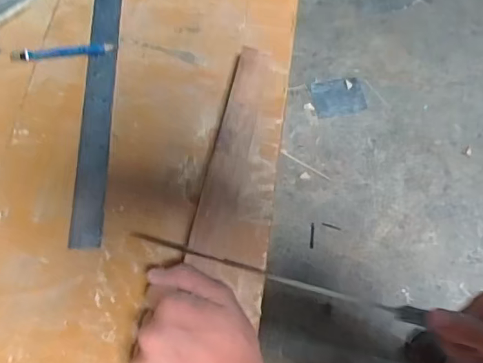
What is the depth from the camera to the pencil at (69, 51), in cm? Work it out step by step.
Opposite edges: (10, 57), (115, 49)
Physical size across the view ≈ 10.3 cm
Size in the image = sqrt((115 - 10)^2 + (57 - 49)^2) = 105 px
Focal length ≈ 450 px
Depth = focal length * physical size / size in the image = 450 * 10.3 / 105 = 44.1 cm
